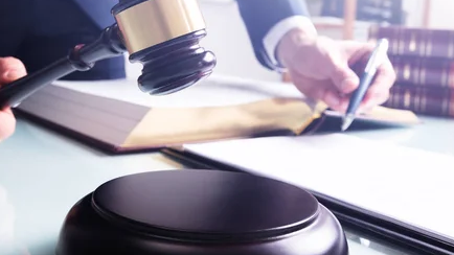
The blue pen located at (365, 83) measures 0.009 metres across.
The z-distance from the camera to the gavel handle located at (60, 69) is 0.487 metres.
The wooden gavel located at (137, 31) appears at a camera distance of 0.435 metres.
